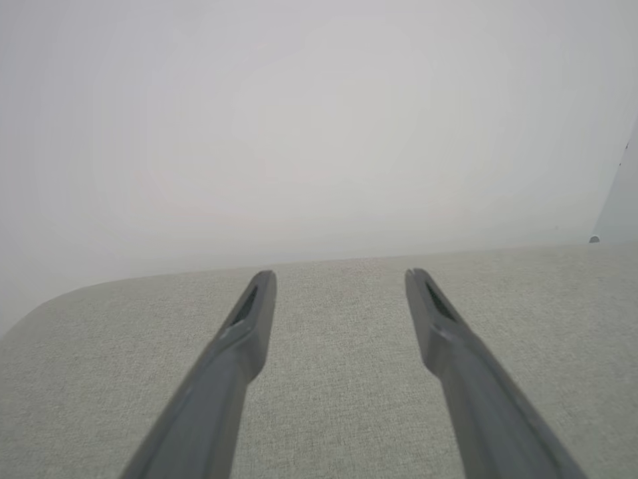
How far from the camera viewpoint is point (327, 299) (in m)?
0.340

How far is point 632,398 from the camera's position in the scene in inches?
8.20

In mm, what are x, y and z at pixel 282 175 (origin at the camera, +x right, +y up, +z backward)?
(-56, 98, -501)

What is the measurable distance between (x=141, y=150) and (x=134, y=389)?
0.330 metres

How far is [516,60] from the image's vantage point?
45.0cm

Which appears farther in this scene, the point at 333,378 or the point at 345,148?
the point at 345,148

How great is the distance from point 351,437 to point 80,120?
1.617ft

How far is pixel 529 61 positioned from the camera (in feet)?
1.481

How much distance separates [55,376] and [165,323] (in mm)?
93

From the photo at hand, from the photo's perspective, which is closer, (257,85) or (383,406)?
(383,406)

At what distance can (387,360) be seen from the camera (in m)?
0.261

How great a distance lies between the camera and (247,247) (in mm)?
553

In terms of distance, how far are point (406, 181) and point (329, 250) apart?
0.176 meters

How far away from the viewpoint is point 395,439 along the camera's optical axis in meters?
0.207

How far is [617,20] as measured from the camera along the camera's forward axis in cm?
43.1

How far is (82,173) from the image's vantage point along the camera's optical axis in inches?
18.35

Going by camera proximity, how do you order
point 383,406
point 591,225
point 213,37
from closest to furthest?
point 383,406, point 213,37, point 591,225

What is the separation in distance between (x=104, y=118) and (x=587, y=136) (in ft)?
2.507

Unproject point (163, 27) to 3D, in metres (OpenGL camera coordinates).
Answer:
(-0.189, 0.258, -0.391)

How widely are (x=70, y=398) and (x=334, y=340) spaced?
0.698 ft

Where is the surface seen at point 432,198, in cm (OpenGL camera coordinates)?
(19.6, 7.1, -54.6)

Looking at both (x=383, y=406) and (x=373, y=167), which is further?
(x=373, y=167)

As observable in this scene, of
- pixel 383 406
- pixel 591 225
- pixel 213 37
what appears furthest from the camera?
pixel 591 225
